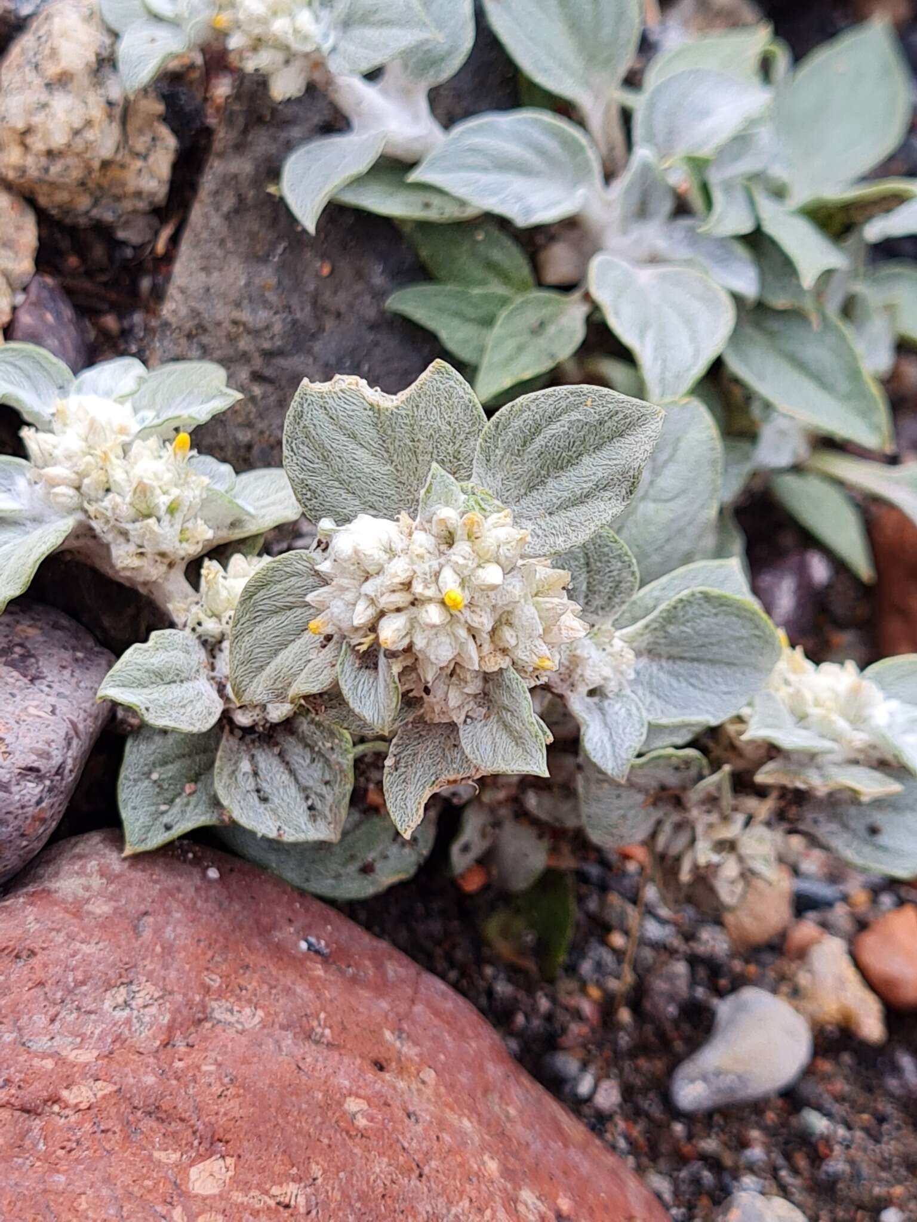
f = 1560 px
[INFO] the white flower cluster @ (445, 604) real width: 0.022 metres
